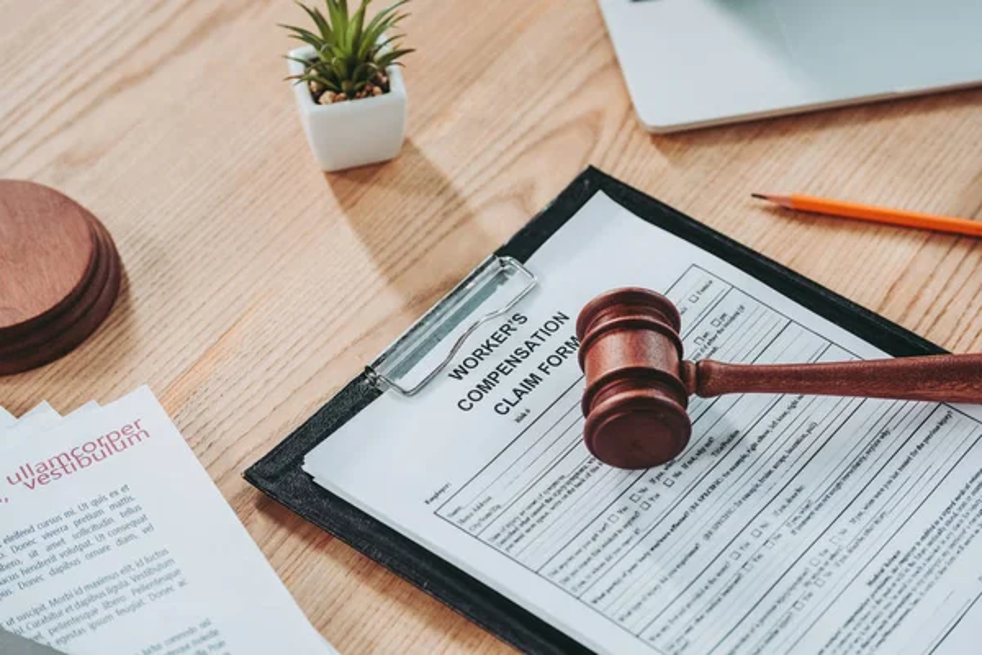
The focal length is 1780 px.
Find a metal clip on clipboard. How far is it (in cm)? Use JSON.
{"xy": [449, 323], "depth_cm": 92.0}
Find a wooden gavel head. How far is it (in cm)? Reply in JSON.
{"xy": [634, 379], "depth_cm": 83.1}
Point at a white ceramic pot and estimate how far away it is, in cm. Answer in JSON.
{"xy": [352, 121], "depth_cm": 95.0}
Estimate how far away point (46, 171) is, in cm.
97.8
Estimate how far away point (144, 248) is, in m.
0.959
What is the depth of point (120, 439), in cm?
88.6
